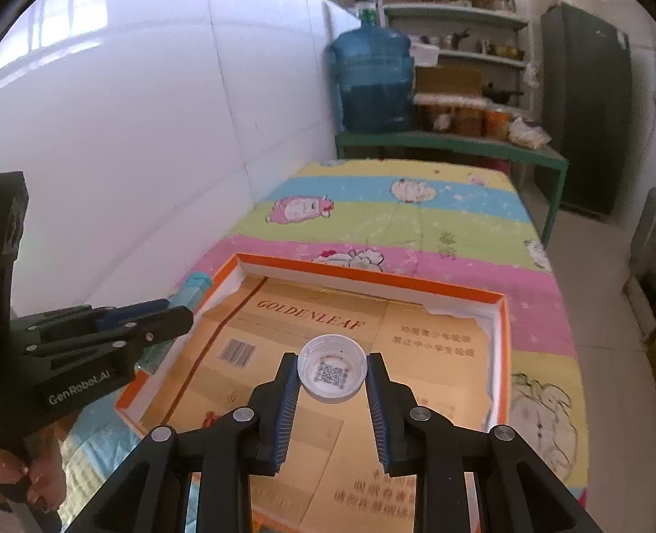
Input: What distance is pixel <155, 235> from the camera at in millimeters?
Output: 331mm
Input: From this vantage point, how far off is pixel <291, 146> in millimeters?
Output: 640mm
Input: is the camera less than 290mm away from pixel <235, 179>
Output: no
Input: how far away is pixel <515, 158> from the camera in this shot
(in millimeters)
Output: 698mm
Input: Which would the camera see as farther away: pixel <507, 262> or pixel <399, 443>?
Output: pixel <507, 262>
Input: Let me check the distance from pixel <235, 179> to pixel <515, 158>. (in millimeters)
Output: 820mm
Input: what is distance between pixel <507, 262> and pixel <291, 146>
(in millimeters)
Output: 547mm
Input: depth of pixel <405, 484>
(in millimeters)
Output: 138mm
